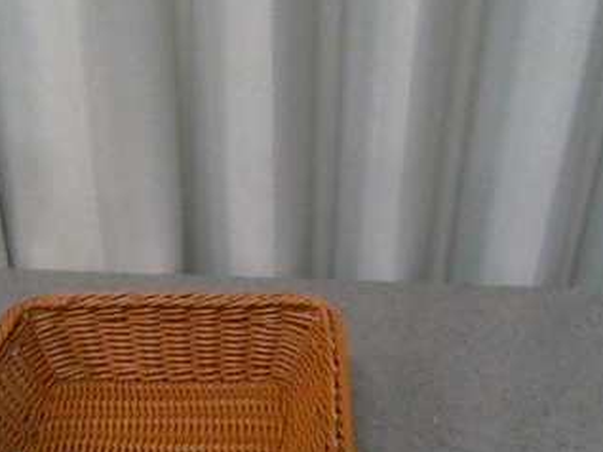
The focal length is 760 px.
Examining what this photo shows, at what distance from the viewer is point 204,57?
658 mm

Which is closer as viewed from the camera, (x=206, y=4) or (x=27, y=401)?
(x=27, y=401)

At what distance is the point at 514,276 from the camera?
0.729m

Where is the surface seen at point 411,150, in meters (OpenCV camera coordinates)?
(0.096, -0.064, 0.679)

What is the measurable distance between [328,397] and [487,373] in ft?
0.627

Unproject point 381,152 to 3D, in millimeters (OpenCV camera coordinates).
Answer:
(71, -64, 691)

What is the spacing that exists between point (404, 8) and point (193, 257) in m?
0.301

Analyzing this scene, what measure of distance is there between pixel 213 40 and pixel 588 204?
1.232ft

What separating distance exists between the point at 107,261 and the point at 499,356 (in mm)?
372

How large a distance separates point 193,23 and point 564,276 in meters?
0.424

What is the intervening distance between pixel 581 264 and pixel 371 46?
301mm

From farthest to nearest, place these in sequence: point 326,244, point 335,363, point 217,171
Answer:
1. point 326,244
2. point 217,171
3. point 335,363

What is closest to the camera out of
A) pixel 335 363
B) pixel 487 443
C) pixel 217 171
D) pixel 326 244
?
pixel 335 363

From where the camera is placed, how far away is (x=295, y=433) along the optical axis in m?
0.484

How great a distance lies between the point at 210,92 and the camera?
670mm

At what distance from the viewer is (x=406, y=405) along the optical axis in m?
0.549

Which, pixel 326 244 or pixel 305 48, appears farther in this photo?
pixel 326 244

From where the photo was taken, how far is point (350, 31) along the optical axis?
0.662m

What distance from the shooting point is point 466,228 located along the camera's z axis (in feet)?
2.416

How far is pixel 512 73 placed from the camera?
664 mm

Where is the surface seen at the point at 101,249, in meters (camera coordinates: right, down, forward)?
(-0.192, 0.023, 0.721)

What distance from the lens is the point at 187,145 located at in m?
0.697
